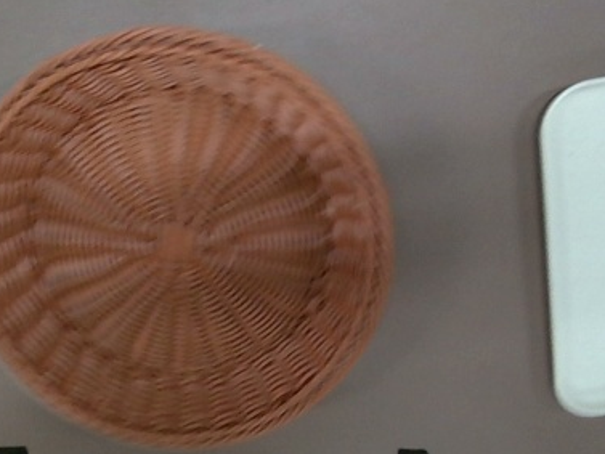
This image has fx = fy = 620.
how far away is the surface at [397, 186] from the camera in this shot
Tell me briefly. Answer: Close to 18.4 inches.
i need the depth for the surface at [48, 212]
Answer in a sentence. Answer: It's roughly 17.5 inches from the lens.
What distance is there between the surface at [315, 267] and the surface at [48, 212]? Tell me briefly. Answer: Around 7.8 inches.
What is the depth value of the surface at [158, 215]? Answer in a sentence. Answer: It's about 17.7 inches away.
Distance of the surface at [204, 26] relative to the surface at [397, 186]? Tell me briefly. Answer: About 7.0 inches apart.
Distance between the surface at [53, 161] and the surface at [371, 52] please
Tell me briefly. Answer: About 9.3 inches, straight-line.
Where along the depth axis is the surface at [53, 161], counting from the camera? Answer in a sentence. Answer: It's 17.0 inches away.
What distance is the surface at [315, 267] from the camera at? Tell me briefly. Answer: About 18.2 inches.
